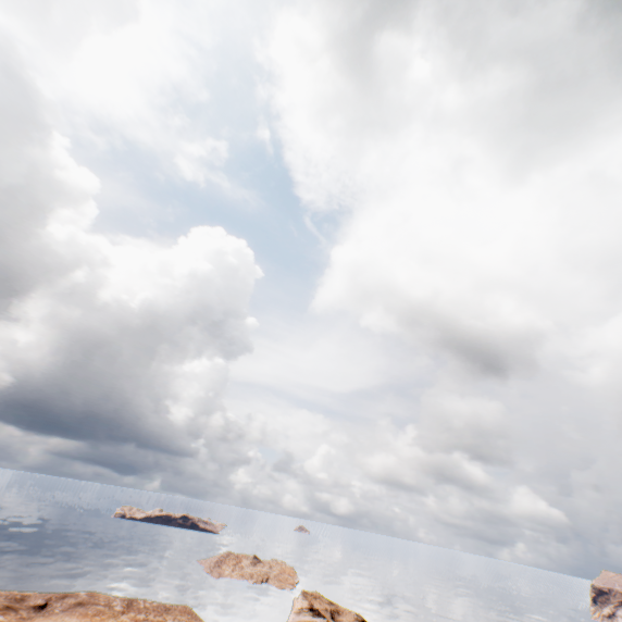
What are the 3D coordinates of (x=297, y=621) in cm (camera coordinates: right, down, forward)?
(-140, 3207, 3728)

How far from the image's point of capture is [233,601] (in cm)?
7490

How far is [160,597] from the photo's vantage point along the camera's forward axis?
69.1 metres

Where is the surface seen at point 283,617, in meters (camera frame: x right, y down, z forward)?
(-5.52, 60.89, 71.76)

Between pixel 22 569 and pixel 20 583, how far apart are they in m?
9.16

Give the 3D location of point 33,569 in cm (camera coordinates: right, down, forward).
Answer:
(-5477, 5064, 7063)

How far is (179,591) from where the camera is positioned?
75.0 meters

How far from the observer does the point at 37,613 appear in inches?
1330

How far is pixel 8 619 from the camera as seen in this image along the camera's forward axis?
30742mm

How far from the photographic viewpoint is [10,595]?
3448 cm

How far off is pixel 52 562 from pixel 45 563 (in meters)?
2.01

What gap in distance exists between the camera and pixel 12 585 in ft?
200

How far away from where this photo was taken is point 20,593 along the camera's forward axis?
117 ft

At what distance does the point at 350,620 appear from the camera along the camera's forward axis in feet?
165

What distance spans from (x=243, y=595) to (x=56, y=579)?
37.7 meters
